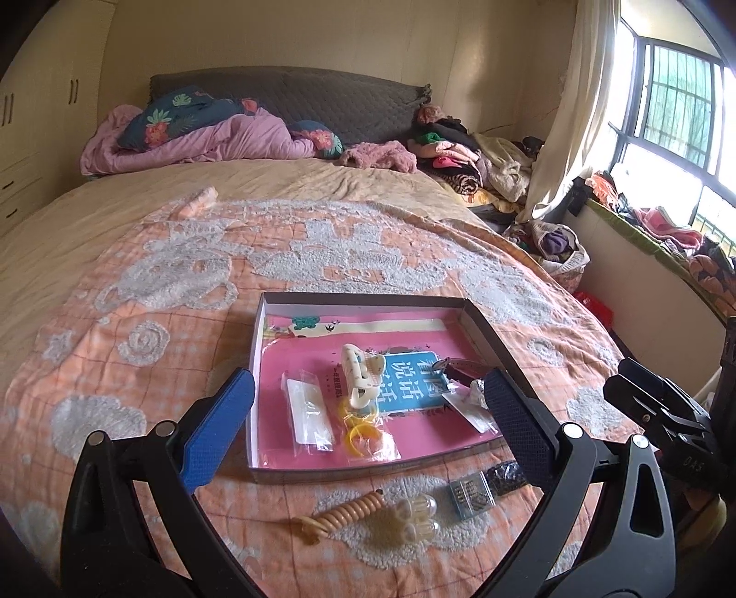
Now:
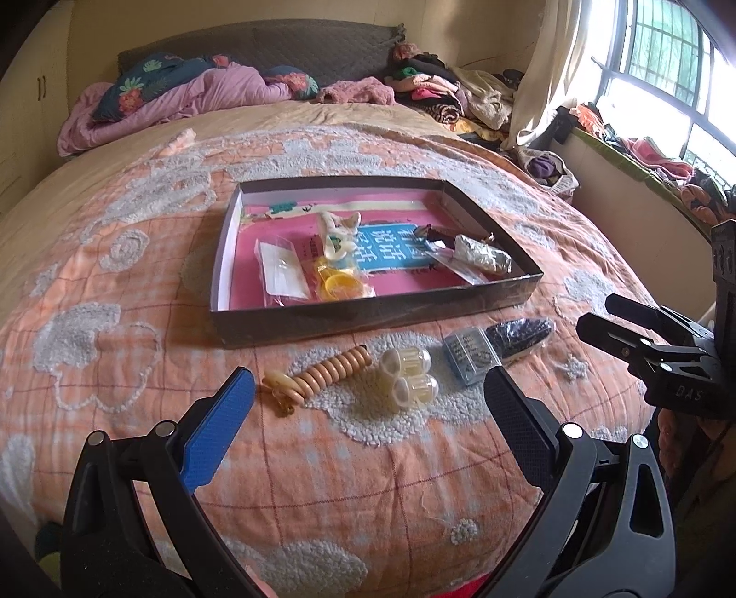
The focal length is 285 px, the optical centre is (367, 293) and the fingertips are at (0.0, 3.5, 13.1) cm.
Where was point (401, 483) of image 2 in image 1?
[402, 594]
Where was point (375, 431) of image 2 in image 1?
[385, 558]
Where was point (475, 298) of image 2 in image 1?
[481, 445]
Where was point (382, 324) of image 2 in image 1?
[397, 471]
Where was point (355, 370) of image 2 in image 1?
[372, 512]
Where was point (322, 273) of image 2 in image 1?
[347, 422]
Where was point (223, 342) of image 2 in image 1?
[255, 478]
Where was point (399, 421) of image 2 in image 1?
[404, 550]
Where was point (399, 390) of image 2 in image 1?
[408, 534]
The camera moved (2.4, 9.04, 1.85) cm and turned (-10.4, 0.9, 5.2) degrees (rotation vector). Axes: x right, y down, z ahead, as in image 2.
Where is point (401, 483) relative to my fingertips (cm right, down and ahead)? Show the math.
Match in image 1: (402, 594)
Lens distortion: too large to triangulate
Depth ≈ 14.8 cm
Right of the camera ≈ 2.2 cm
Down from the camera ≈ 11.9 cm
Offset = (right, down, depth) - fingertips = (2.2, 11.9, 14.8) - (0.0, 3.5, 13.1) = (2.2, 8.4, 1.7) cm
Between the fingers? no
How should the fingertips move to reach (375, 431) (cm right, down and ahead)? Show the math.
Match in image 1: (385, 558)
Lens distortion: too large to triangulate
Depth ≈ 17.1 cm
Right of the camera ≈ 0.6 cm
Down from the camera ≈ 9.1 cm
Offset = (right, down, depth) - fingertips = (0.6, 9.1, 17.1) - (0.0, 3.5, 13.1) = (0.6, 5.6, 4.0) cm
Between the fingers? no
